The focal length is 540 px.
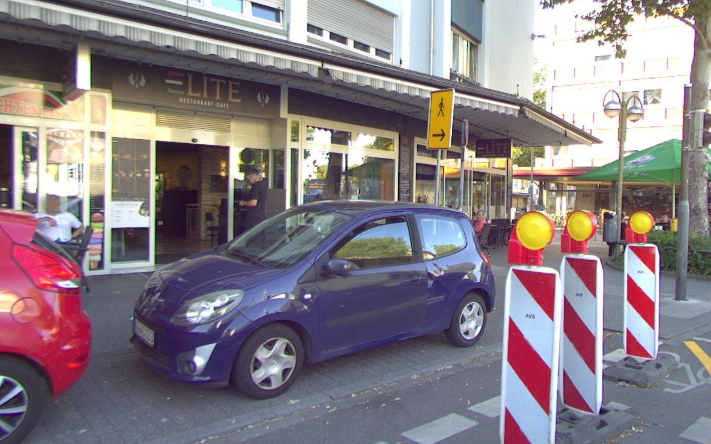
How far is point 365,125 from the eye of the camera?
1246 centimetres

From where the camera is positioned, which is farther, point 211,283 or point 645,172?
point 645,172

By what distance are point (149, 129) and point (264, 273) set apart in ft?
22.3

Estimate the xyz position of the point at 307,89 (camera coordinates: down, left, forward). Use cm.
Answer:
(-261, 96, 1112)

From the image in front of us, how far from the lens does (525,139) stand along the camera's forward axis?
759 inches

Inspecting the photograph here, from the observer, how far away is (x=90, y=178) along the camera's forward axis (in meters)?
8.84

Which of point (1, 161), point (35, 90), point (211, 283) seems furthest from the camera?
point (1, 161)

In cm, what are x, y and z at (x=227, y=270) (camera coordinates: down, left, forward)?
(37, 100, 437)

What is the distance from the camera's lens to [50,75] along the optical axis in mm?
8456

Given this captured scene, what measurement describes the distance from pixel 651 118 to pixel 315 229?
31568mm

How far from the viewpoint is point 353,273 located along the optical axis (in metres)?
4.72

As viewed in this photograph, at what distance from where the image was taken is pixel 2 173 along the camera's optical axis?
13079 millimetres

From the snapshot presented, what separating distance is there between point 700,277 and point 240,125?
9.64 m

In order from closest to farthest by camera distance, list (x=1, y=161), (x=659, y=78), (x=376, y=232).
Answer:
(x=376, y=232)
(x=1, y=161)
(x=659, y=78)

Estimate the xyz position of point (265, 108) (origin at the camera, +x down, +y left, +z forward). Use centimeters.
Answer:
(-210, 171, 1051)

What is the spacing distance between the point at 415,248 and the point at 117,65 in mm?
6414

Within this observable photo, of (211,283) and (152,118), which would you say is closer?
(211,283)

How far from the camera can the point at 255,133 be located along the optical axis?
36.9 feet

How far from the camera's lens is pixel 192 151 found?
18435 millimetres

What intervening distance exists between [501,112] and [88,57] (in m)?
9.65

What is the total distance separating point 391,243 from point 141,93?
5346mm

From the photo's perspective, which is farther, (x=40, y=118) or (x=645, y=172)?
(x=645, y=172)

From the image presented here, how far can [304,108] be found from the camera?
11.1 m
